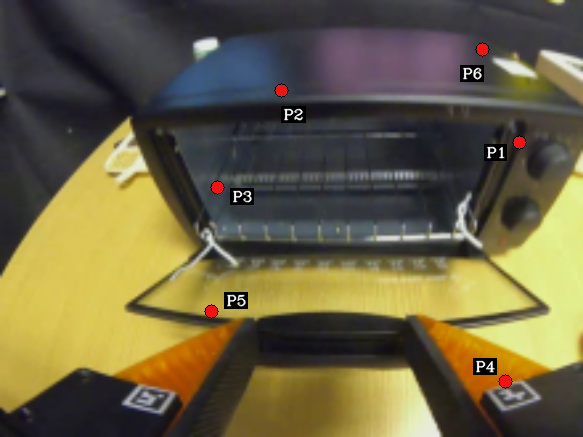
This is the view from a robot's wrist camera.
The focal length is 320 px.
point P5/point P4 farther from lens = point P5
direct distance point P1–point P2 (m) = 0.168
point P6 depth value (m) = 0.234
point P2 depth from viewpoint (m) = 0.187
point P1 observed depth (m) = 0.175
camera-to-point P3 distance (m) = 0.317
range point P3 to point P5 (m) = 0.141
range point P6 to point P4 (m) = 0.325
